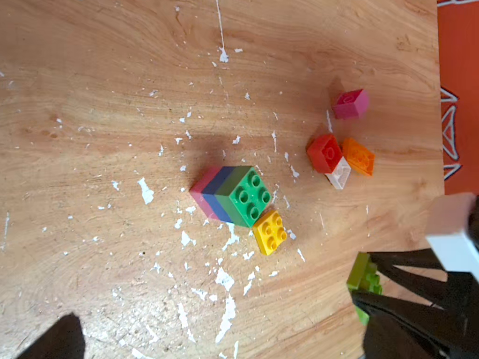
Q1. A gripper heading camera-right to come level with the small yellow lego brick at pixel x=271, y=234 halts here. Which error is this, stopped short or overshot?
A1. Stopped short

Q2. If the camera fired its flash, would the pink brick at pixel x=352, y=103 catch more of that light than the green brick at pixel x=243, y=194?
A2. No

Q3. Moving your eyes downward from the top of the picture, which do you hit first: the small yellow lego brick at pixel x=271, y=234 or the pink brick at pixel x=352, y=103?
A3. The pink brick

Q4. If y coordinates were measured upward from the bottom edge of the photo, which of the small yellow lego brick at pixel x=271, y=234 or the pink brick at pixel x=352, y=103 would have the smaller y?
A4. The small yellow lego brick

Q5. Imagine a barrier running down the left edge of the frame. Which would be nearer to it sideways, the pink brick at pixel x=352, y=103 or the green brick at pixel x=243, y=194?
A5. The green brick

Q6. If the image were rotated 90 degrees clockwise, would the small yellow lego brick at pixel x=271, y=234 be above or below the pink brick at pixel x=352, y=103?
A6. Above

